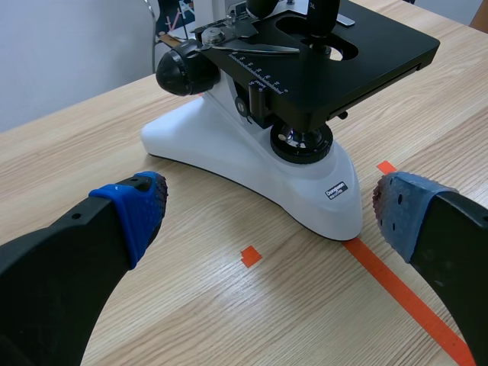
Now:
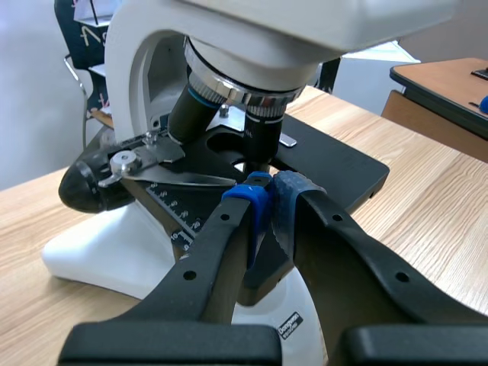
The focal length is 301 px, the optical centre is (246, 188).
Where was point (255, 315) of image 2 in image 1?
[308, 179]
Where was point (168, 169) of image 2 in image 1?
[245, 42]
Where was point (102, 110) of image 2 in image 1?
[169, 33]
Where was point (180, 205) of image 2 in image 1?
[255, 65]
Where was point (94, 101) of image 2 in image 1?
[161, 25]
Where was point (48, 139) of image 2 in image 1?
[122, 64]
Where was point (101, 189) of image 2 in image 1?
[188, 71]
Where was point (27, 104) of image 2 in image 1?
[103, 30]
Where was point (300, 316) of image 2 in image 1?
[346, 185]
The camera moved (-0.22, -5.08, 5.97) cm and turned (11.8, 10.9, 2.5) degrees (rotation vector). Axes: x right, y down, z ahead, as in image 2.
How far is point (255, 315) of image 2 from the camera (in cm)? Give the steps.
Match in image 1: (308, 179)
Lens distortion: small
With the camera's turn undone = (308, 179) rotated by (-11.8, -10.9, -2.5) degrees = (251, 240)
Disparity in y = 240 − 315 = -75 px
Pixels from centre = 240 − 188 = 52 px
Depth = (focal length × move down − pixels from centre × move ahead) / disparity = (301 × (-5.08) − 52 × 5.97) / (-75) = (-1529.08 − 310.44) / (-75) = -1839.52 / (-75) = 24.5 cm
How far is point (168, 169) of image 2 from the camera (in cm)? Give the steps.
Match in image 1: (245, 42)
Lens distortion: small
With the camera's turn undone = (245, 42) rotated by (-11.8, -10.9, -2.5) degrees = (184, 112)
Disparity in y = 112 − 169 = -57 px
Pixels from centre = 112 − 188 = -76 px
Depth = (focal length × move down − pixels from centre × move ahead) / disparity = (301 × (-5.08) − (-76) × 5.97) / (-57) = (-1529.08 − (-453.72)) / (-57) = -1075.36 / (-57) = 18.9 cm
